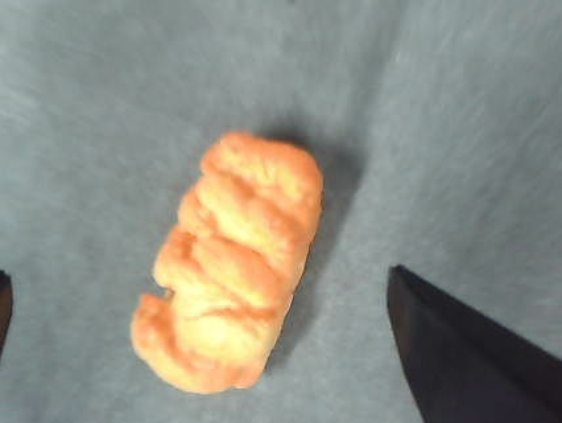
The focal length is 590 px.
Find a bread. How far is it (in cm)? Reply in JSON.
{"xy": [228, 266], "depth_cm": 23.1}
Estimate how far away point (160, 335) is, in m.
0.23
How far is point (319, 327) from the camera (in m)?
0.25
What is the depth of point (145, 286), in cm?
28.6
